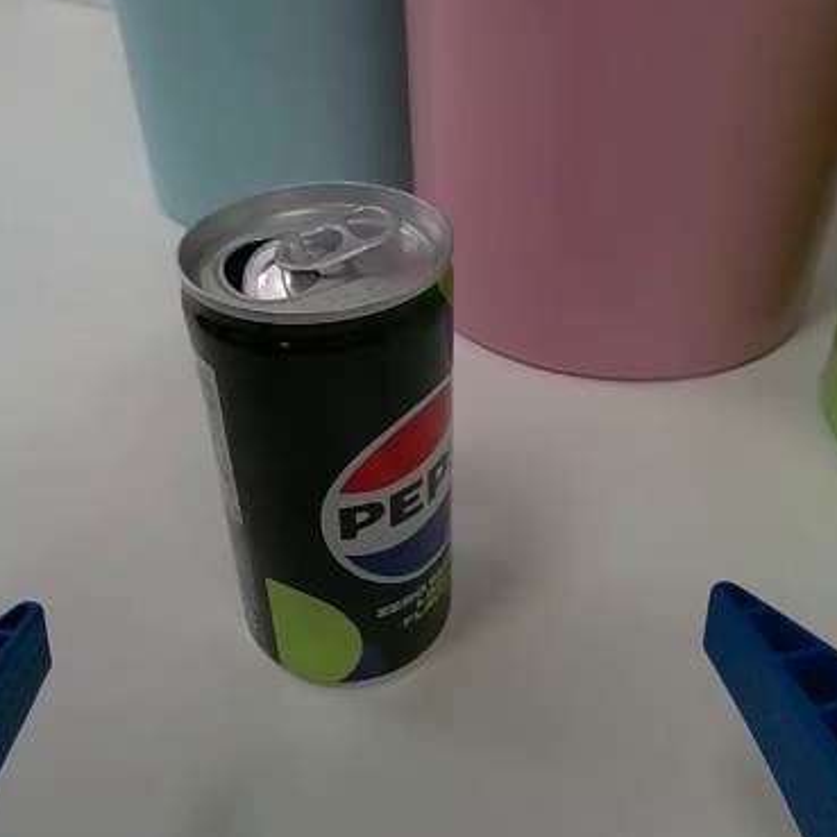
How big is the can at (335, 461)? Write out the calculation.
True size ~ 10.9 cm
Edges: (308, 187), (357, 682)
Size in pixels = sqrt((357 - 308)**2 + (682 - 187)**2) = 497 px
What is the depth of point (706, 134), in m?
0.24
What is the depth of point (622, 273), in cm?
27.1
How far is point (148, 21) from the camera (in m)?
0.34
